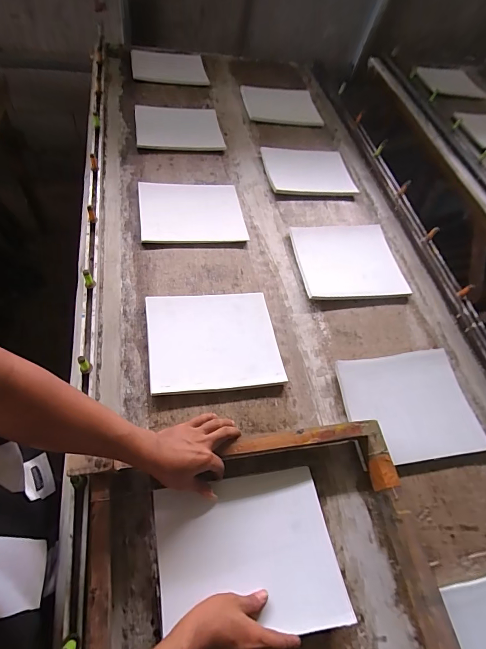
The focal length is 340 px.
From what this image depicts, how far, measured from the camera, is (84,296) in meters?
0.66

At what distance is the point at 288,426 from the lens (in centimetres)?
66.1

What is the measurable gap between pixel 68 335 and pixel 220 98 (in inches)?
46.94

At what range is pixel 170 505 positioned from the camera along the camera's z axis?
0.54 m

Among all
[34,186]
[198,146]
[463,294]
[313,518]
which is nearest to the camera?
[313,518]

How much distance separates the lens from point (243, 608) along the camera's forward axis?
0.47 meters

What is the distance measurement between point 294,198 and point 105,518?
0.86m

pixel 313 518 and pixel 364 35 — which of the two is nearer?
pixel 313 518

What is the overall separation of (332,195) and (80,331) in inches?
30.35

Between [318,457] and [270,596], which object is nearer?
[270,596]

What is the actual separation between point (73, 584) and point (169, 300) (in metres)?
0.49

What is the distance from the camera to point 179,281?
0.77 meters

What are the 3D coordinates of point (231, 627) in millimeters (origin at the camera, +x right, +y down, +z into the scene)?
(-17, 378, 437)

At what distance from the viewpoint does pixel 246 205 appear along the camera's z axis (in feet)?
3.00

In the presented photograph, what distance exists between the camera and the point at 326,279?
0.84 meters

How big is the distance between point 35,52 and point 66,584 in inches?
62.99

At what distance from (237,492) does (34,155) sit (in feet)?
5.01

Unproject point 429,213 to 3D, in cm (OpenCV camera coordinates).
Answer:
(88.6, -53.9, 169.3)

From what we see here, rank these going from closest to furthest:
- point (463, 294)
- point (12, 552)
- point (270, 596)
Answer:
point (12, 552) < point (270, 596) < point (463, 294)

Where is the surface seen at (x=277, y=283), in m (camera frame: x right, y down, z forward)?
(0.079, -0.101, 0.822)

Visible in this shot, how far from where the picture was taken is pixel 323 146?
110.1 cm

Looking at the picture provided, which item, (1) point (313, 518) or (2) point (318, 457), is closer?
(1) point (313, 518)

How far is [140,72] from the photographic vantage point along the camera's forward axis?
40.62 inches
